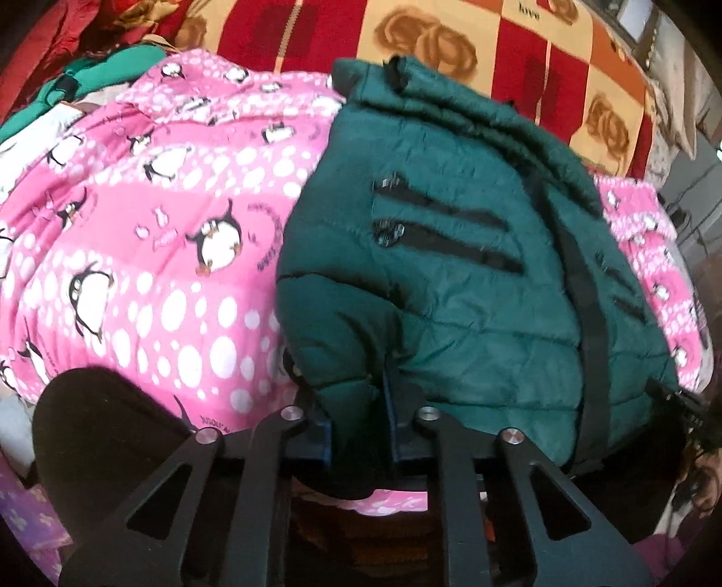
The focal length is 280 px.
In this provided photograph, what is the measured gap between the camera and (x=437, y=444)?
6.5 cm

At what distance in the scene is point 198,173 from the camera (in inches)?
7.47

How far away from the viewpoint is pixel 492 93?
0.38m

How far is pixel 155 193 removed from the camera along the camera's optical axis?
6.79 inches

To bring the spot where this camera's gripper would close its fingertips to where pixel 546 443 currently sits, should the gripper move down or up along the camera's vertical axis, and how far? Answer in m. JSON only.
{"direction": "down", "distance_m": 0.051}

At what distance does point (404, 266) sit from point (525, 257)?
102mm

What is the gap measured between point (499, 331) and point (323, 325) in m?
0.10

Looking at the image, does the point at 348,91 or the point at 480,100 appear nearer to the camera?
the point at 480,100

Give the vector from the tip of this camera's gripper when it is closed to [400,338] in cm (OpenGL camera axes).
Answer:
(2.0, 1.5, 0.3)

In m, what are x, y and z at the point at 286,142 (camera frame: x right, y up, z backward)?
(-0.064, 0.137, -0.217)

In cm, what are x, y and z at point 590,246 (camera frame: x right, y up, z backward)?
(26.6, 5.7, -23.1)

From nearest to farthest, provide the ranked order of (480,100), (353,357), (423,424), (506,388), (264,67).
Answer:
1. (423,424)
2. (353,357)
3. (506,388)
4. (480,100)
5. (264,67)

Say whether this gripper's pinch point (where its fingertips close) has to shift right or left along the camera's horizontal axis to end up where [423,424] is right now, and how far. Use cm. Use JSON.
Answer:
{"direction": "right", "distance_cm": 1.9}

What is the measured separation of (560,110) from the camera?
1.253 feet

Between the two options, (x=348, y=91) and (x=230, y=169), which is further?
(x=348, y=91)

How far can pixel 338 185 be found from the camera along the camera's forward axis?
0.558 feet

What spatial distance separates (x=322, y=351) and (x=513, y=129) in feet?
1.11

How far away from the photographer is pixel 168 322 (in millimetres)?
138

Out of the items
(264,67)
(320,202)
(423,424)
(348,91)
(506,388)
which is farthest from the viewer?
(264,67)

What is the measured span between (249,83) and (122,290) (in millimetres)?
368

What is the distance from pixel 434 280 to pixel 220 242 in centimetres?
13.3

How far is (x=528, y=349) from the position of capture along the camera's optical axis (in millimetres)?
138

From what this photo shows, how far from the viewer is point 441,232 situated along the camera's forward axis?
0.17 m

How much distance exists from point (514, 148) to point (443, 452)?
13.95 inches

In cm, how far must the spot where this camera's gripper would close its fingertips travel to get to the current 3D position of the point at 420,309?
4.3

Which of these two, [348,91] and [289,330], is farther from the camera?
[348,91]

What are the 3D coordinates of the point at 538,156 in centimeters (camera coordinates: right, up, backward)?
(24.3, 18.6, -28.1)
